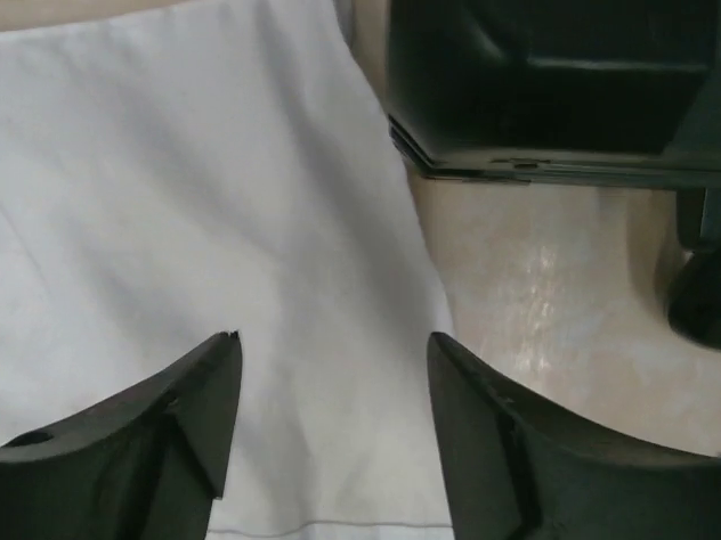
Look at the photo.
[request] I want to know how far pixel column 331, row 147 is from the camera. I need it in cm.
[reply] 19.6 cm
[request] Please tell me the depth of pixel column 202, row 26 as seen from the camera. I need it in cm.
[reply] 19.4 cm
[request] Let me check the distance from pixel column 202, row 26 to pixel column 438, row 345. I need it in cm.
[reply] 15.8 cm
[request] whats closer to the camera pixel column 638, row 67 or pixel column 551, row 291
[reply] Pixel column 638, row 67
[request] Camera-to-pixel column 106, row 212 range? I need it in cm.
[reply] 20.9 cm
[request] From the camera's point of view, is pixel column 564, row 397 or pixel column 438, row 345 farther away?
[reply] Pixel column 564, row 397
